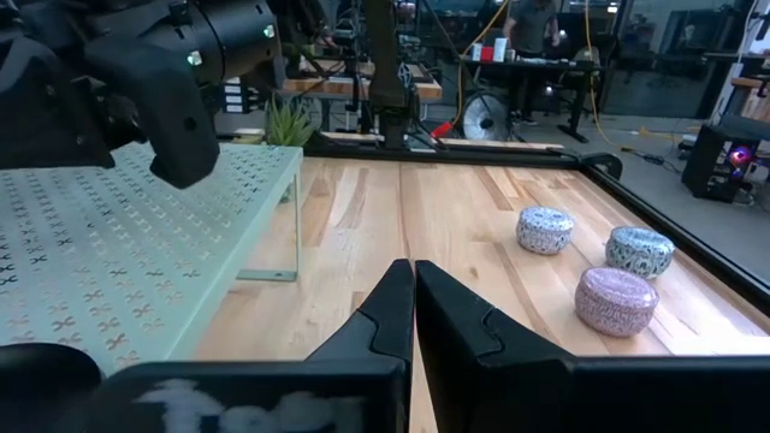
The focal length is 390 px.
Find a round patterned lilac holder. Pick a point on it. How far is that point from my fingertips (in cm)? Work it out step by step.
Where the fingertips would meet: pixel (421, 280), depth ~ 10.9 cm
Round patterned lilac holder: pixel (616, 298), depth ~ 33.2 cm
Forward = object depth - fingertip depth = 33.2 - 10.9 = 22.3 cm
Right of the fingertips ~ 18.9 cm
Down from the fingertips ~ 5.5 cm
Total distance = sqrt(forward**2 + right**2 + down**2) = sqrt(22.3**2 + 18.9**2 + 5.5**2) = 29.7 cm
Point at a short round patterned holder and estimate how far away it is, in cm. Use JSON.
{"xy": [544, 229], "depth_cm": 45.0}
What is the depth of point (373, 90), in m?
0.71
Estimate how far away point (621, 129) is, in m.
4.56
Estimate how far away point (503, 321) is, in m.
0.07
